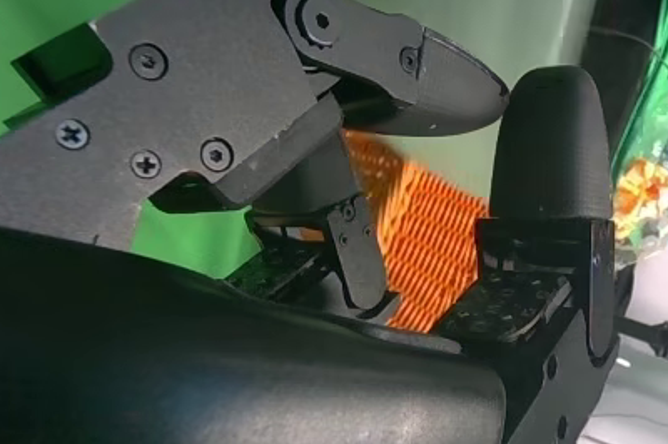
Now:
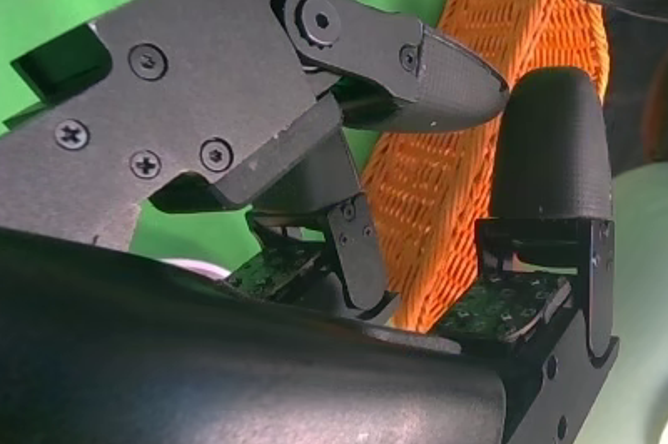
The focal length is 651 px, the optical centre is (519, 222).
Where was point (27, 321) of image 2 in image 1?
on the gripper
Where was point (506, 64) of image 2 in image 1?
hidden
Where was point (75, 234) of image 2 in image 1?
on the gripper
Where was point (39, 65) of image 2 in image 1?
on the gripper
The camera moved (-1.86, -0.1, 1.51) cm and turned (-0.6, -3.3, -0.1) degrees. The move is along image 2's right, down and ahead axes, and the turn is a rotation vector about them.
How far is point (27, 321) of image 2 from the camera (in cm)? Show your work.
Same point in image 1: it moves with the camera, so can't triangulate
Depth by eye ≈ 6.5 cm
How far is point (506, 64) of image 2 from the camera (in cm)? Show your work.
Same point in image 1: hidden, so can't triangulate
Depth by eye ≈ 37.8 cm
